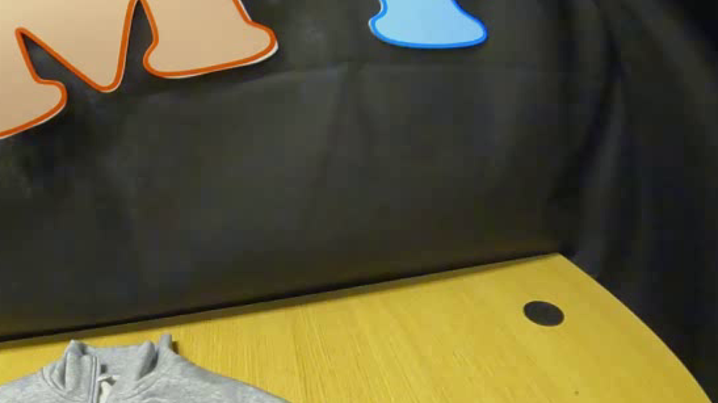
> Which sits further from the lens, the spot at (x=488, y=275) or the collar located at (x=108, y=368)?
The spot at (x=488, y=275).
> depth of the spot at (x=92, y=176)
44.0 centimetres.
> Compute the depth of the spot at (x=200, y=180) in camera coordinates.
48.7 centimetres.
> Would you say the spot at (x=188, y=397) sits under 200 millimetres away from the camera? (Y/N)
N.
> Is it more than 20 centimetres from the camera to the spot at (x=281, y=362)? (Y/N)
Y.
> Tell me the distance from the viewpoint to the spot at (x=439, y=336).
46.9 centimetres.
